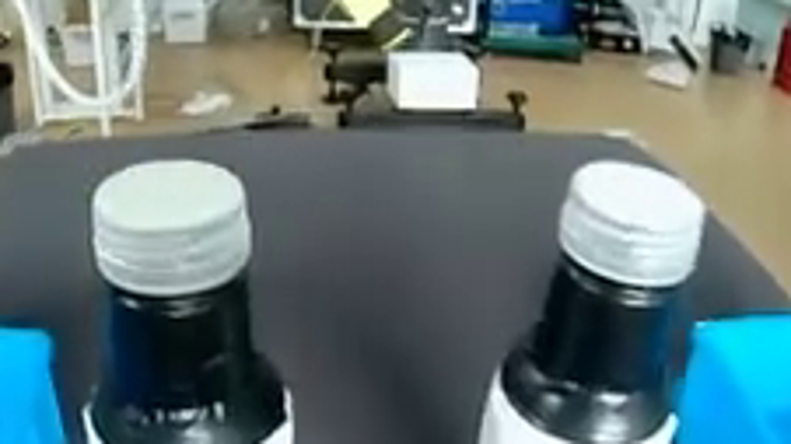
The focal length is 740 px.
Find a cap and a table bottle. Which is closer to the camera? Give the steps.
Cap: pixel (176, 215), depth ≈ 17.3 cm
Table bottle: pixel (579, 424), depth ≈ 20.6 cm
Comparison: 17.3 < 20.6
Closer: cap
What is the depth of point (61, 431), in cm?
36.4
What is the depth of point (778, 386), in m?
0.373
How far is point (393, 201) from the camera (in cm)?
61.6
